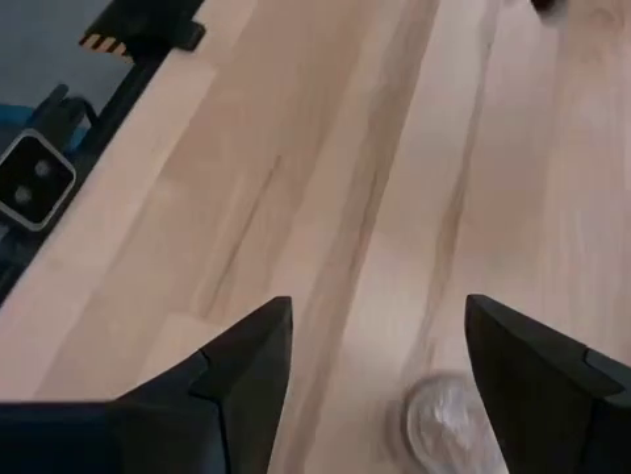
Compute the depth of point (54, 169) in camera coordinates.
9.8 in
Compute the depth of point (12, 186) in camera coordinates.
9.0 in
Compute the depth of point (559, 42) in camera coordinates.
12.1 in
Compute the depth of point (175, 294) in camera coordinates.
9.3 in
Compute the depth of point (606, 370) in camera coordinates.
2.5 in
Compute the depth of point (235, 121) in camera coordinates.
11.4 in
